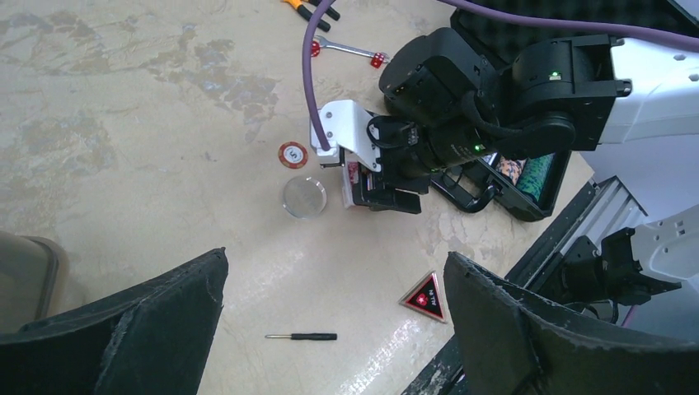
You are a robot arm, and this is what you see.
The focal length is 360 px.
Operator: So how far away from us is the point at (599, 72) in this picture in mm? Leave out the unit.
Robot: 256
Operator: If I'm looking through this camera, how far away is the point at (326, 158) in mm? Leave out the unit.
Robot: 327
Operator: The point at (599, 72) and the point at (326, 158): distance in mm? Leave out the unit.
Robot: 224
